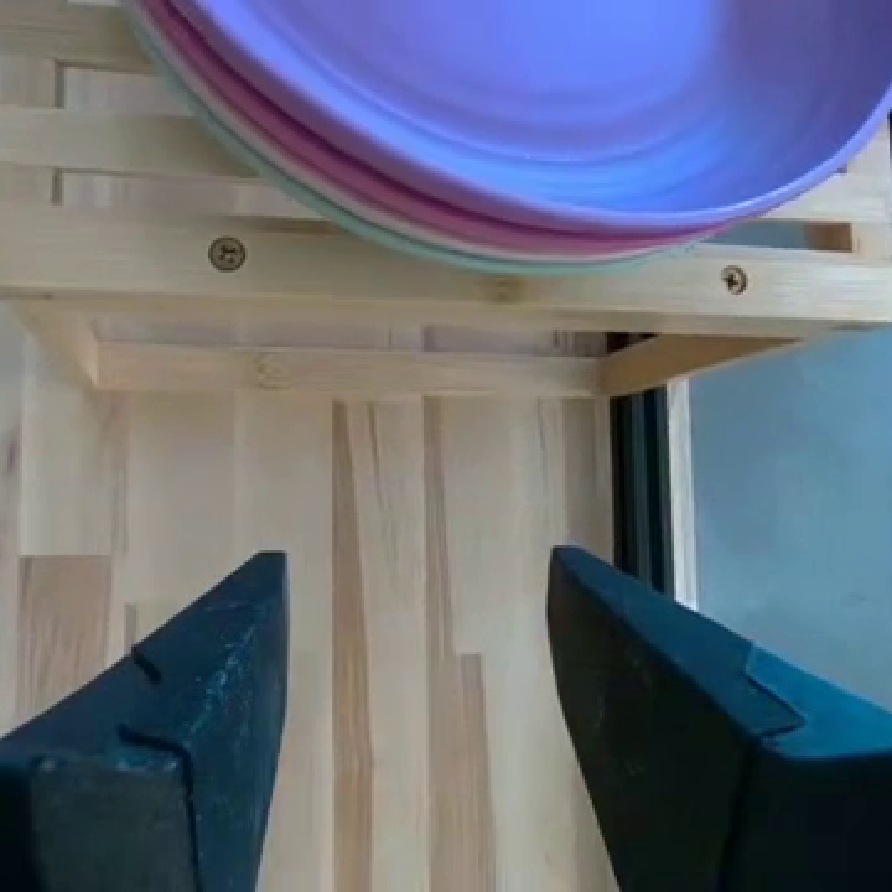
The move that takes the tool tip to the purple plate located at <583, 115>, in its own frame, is four centimetres right, six centimetres up and nine centimetres forward.
